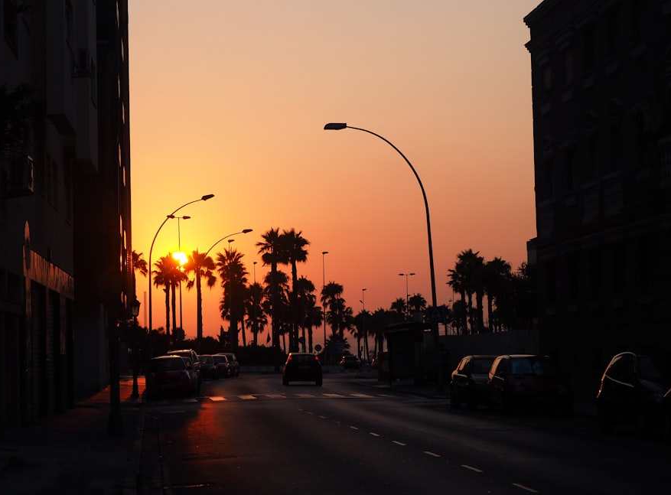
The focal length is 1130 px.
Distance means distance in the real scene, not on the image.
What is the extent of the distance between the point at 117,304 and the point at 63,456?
6.28m

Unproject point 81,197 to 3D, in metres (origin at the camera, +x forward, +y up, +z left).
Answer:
(41.13, 1.81, 9.24)

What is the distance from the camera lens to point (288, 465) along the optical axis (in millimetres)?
17217

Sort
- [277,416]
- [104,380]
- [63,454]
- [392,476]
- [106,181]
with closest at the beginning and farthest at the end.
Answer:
1. [392,476]
2. [63,454]
3. [106,181]
4. [277,416]
5. [104,380]

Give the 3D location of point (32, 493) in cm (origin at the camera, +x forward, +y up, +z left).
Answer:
(1377, -300, 370)

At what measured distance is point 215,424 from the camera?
27457mm

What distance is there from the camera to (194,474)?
16378 mm

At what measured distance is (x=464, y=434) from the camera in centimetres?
2265

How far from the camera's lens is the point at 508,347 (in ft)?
149

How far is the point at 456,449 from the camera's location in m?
19.3

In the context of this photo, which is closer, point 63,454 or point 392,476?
point 392,476

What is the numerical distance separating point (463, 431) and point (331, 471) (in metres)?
8.04

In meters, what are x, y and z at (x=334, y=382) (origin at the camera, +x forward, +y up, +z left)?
(61.63, -7.38, 0.04)

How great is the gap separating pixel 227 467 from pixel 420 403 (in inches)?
807

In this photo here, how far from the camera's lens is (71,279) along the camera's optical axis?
3839 centimetres

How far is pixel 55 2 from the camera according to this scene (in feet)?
92.6

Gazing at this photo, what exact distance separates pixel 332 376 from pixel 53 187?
4800 cm

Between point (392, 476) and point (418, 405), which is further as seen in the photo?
point (418, 405)

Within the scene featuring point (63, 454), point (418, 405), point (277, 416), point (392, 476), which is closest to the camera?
point (392, 476)

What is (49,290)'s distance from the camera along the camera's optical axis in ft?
106

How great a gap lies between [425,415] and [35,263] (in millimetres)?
10830

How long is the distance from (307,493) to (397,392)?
34.3 m
